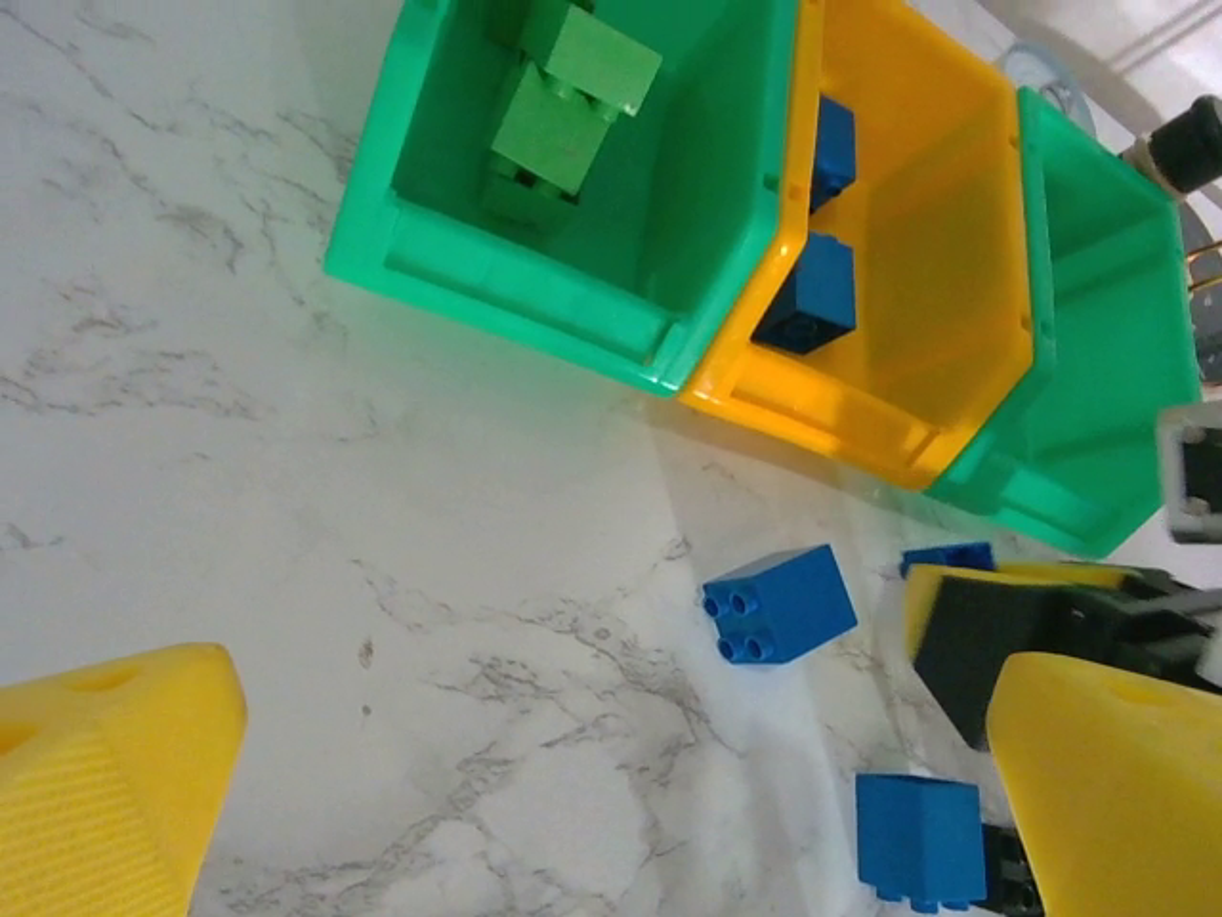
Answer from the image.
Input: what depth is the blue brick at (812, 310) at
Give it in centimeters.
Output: 29.4
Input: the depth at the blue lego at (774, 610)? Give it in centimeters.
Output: 25.5
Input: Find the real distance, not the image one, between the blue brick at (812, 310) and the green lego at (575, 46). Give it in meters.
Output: 0.134
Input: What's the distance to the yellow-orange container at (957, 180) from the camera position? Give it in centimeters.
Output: 32.7
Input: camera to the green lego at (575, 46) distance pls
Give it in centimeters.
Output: 21.6
